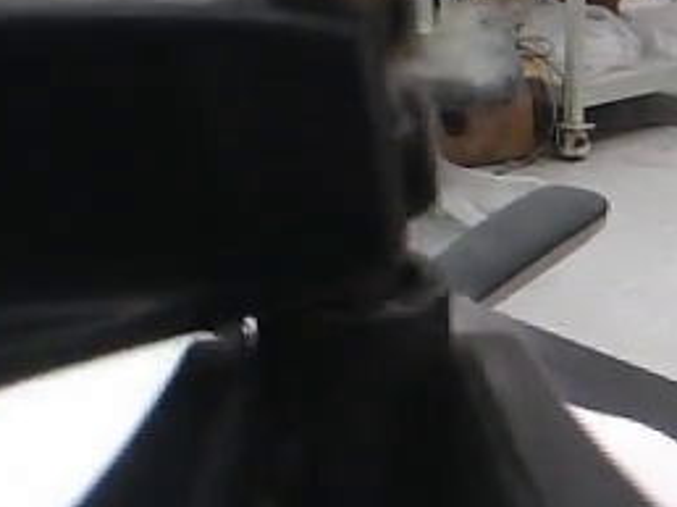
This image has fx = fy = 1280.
Pixel column 575, row 264 and pixel column 623, row 437: which is further from the camera?

Pixel column 575, row 264

Q: distance between pixel column 623, row 437 and pixel column 129, row 72 in inches?

23.3 inches

Now find how far pixel column 161, row 337 is from pixel column 140, row 316. (Unit: inches)

0.1 inches

How far apart, point to point, are pixel column 38, row 53 and pixel column 575, row 264 in inches?

109.3 inches

Need depth of pixel column 161, row 337 from the camera. (Unit: inches)

4.2 inches

So is pixel column 140, row 316 further from the camera than 2 inches, would you say?

Yep

From the camera, how far is pixel column 38, row 53 in inches?

4.0 inches

Is the separation between pixel column 232, row 227 and the camera under 2.4 inches?

Nope

